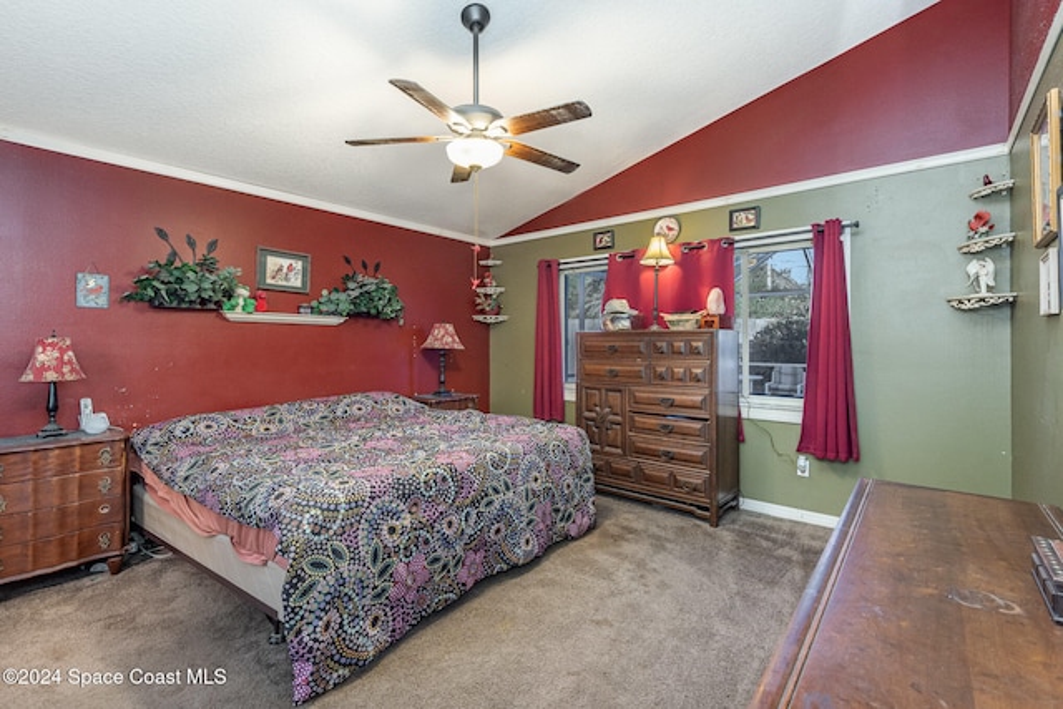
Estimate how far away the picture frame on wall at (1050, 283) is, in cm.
184.7
